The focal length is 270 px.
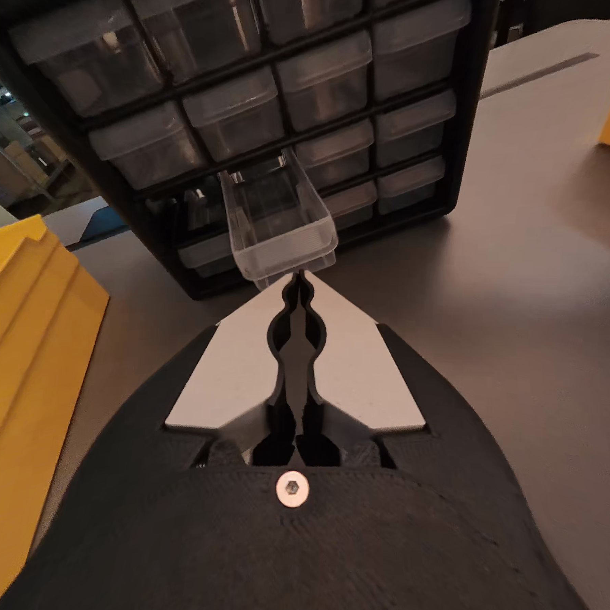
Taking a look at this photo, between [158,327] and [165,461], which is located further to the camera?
[158,327]

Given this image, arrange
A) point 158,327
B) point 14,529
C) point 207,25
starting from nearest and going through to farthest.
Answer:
point 207,25 < point 14,529 < point 158,327

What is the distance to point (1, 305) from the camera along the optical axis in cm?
19.0

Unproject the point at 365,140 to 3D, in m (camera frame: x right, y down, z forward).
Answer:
(0.044, -0.118, 0.193)

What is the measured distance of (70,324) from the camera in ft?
0.813

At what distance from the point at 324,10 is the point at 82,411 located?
32.7 cm

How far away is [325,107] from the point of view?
0.179 metres

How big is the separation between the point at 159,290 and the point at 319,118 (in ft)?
0.773

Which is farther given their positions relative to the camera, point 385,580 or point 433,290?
point 433,290

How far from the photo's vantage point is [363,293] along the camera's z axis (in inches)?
9.21

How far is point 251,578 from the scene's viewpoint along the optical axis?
0.042 m

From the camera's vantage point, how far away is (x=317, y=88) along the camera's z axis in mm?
170

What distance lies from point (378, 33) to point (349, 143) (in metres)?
0.057

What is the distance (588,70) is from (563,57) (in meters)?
0.071

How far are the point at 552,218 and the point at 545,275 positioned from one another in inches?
2.68

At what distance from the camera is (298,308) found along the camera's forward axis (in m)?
0.239

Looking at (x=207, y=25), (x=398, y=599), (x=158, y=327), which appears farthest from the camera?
(x=158, y=327)

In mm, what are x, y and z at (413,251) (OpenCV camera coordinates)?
(99, -50, 249)

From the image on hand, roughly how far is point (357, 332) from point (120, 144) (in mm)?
179

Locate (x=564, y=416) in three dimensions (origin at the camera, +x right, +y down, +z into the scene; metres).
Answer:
(0.140, 0.059, 0.152)

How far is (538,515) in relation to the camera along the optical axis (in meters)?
0.132

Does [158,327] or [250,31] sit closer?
[250,31]

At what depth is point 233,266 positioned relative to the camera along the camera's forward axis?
0.259 meters
